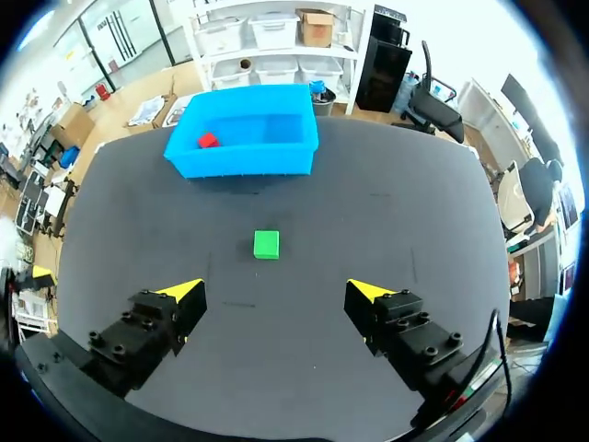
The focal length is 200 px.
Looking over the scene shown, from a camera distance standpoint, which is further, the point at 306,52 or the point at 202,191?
the point at 306,52

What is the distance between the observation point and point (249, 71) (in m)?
1.066

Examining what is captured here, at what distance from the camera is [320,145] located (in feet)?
1.063

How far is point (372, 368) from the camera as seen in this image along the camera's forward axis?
0.180m

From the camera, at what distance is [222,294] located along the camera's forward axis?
0.231 meters

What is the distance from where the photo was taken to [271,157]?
0.846 feet

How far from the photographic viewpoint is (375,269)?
0.779 feet

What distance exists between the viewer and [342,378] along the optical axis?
179mm

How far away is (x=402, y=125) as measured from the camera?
4.215 feet

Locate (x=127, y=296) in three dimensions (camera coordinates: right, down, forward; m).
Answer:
(-0.256, 0.132, 0.220)

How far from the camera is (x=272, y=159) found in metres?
0.264

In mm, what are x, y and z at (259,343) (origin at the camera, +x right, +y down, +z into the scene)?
(-31, 161, 206)

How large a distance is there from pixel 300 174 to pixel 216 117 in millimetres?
225

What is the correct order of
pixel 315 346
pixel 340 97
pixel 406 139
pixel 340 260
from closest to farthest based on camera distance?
1. pixel 315 346
2. pixel 340 260
3. pixel 406 139
4. pixel 340 97

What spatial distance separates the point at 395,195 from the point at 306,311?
0.225 metres

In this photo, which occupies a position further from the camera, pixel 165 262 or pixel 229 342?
pixel 165 262

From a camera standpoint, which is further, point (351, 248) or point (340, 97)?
point (340, 97)

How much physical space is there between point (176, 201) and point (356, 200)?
0.944 feet

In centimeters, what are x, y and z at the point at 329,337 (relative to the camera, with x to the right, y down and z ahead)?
(5.7, 15.4, 20.5)

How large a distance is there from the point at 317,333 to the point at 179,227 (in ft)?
0.816

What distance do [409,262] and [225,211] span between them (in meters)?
0.283

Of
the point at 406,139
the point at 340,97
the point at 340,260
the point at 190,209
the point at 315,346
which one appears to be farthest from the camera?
the point at 340,97

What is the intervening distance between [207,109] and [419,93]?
1314mm
